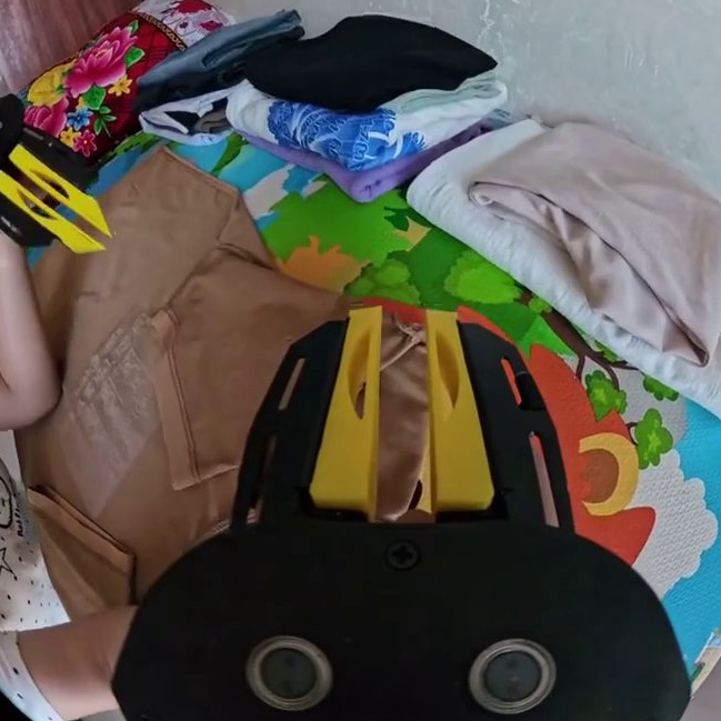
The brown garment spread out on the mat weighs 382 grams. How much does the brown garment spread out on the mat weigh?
The brown garment weighs 382 grams.

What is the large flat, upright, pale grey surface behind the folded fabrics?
A wall

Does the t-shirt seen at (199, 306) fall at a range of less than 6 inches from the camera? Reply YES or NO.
NO.

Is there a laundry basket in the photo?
No, there is no laundry basket in view.

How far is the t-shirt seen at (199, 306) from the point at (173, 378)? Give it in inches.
3.6 inches.

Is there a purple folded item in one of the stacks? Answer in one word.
Yes

